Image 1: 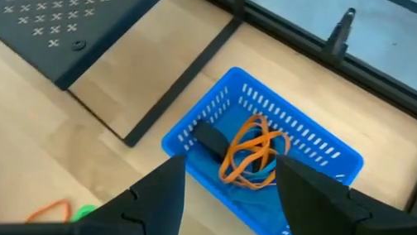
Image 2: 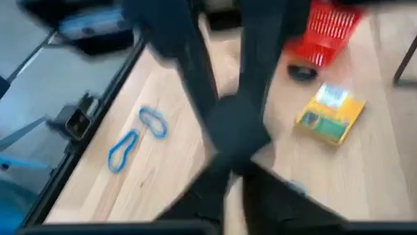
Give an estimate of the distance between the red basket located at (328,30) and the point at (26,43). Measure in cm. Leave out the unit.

251.6

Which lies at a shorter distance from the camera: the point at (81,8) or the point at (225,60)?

point at (81,8)

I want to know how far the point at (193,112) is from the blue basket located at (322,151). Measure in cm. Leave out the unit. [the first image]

13.5

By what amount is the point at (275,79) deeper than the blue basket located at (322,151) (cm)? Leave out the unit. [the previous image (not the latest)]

6.8

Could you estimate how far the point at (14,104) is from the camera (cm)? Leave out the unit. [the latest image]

177.1

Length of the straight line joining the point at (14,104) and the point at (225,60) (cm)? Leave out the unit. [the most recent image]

179.8

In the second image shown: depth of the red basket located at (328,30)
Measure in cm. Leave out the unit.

52.5

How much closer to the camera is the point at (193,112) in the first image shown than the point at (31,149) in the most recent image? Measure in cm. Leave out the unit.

121.4

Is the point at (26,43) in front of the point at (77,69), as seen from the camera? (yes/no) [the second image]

no

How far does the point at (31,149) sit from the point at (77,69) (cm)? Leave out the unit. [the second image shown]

70.1

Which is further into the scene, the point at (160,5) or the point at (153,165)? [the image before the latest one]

point at (160,5)

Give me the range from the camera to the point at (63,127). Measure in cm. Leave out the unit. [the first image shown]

31.7

